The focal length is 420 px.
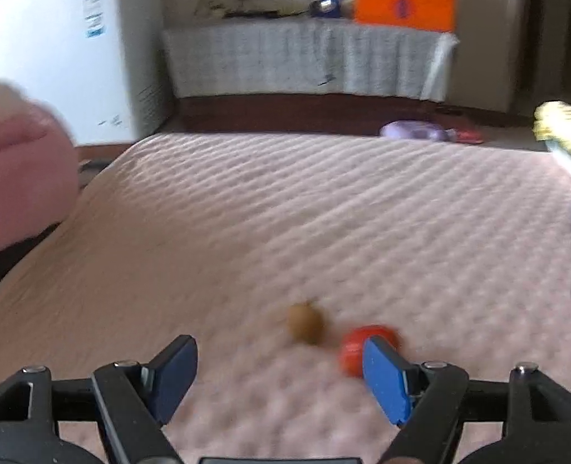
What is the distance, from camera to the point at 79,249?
327mm

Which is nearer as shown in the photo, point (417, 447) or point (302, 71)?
point (417, 447)

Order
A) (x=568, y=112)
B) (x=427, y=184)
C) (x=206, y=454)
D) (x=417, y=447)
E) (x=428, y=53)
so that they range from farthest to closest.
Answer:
1. (x=428, y=53)
2. (x=568, y=112)
3. (x=427, y=184)
4. (x=206, y=454)
5. (x=417, y=447)

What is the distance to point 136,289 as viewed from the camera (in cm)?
28.8

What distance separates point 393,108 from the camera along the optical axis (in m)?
1.697

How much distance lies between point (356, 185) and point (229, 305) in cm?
20.6

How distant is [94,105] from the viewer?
1.581 metres

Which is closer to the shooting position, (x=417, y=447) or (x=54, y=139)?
(x=417, y=447)

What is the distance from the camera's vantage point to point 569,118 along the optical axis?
45.1 centimetres

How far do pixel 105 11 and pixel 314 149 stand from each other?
1.367 metres

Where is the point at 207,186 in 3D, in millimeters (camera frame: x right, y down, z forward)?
(-80, -48, 423)

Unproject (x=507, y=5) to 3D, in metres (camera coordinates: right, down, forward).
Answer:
(1.134, -1.166, 1.672)

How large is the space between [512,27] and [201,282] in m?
2.192

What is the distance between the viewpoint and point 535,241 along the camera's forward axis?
0.333m

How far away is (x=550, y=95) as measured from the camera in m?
2.688

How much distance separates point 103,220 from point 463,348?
12.77 inches

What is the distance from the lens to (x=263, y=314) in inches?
10.59

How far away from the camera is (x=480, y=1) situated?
5.542 feet

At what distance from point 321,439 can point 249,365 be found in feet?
0.209

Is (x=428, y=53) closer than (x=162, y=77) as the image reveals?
Yes

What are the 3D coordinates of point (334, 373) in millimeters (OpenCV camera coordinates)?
(28, 81, 228)

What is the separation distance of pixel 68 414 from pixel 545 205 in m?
0.458

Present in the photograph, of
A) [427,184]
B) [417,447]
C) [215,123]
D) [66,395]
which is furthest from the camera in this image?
[215,123]
